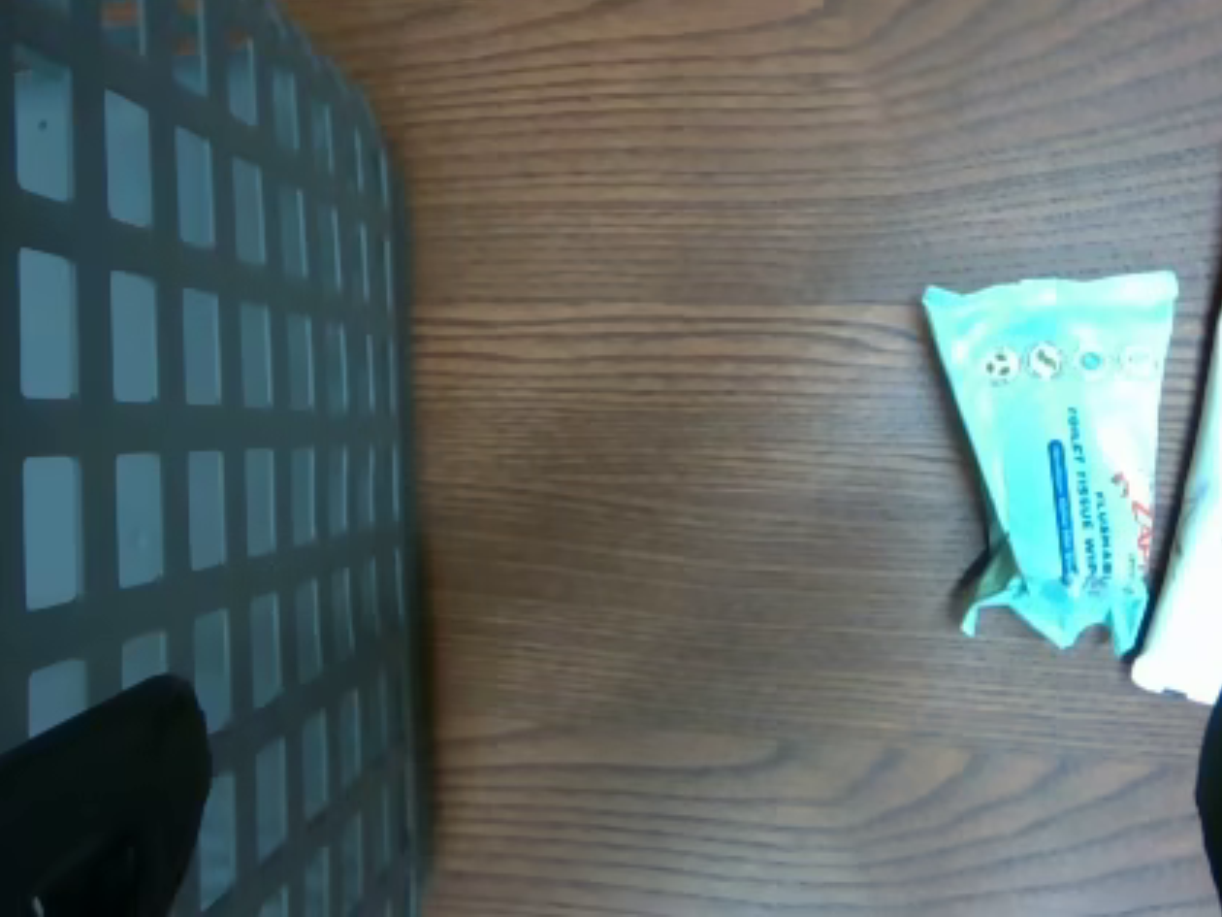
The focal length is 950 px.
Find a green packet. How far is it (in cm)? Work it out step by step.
Position in the image: (1048, 344)
Edge pixels: (1049, 282), (1072, 642)
Size in the image = sqrt((1072 - 1049)^2 + (642 - 282)^2) = 361 px
Physical size: about 12.1 cm
Depth = focal length * physical size / size in the image = 950 * 12.1 / 361 = 31.8 cm
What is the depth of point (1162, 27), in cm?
34.0
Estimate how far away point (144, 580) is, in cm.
18.8
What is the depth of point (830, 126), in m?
0.357
